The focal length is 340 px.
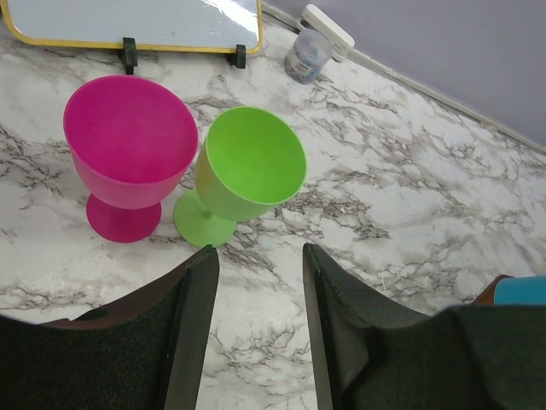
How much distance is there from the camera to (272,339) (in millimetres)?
382

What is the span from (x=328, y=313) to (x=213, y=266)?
0.06m

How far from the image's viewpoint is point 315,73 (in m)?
0.52

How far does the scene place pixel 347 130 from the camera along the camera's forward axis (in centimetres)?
54.6

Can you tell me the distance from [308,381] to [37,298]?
29.2cm

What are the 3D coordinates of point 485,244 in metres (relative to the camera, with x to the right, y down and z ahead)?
(0.383, 0.064, 0.606)

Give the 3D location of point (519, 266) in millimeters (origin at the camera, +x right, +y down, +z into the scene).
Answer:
(460, 109, 627)

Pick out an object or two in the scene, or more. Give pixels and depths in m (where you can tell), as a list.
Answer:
- green glass (248, 166)
- yellow-framed whiteboard (129, 17): 0.385 m

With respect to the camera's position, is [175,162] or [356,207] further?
[356,207]

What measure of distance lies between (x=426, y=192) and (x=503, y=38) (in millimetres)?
309

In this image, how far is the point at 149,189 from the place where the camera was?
21.9cm

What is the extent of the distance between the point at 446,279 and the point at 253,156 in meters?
0.40

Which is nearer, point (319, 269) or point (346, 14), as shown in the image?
point (319, 269)

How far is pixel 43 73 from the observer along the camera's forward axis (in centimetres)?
36.9

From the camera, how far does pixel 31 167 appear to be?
33.3cm

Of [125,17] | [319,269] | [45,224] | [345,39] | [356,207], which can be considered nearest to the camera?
[319,269]

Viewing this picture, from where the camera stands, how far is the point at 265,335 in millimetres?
380

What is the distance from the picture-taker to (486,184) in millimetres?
671
